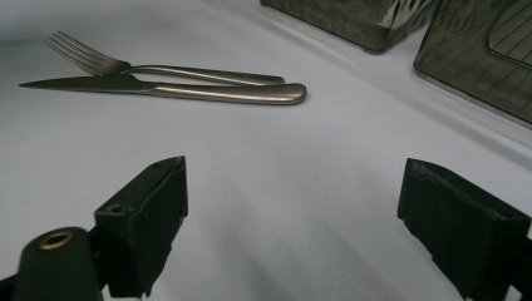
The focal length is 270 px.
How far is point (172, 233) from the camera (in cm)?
8.3
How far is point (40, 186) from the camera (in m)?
0.156
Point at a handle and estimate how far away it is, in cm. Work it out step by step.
Position in the image: (274, 94)
Edge pixels: (144, 92), (305, 94)
Size in the image = √((305 − 144)² + (94 − 92)²) = 161 px
Physical size ≈ 11.6 cm
Depth = focal length × physical size / size in the image = 270 × 11.6 / 161 = 19.5 cm
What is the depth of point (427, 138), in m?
0.156
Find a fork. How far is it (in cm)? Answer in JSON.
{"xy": [98, 64], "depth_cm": 23.0}
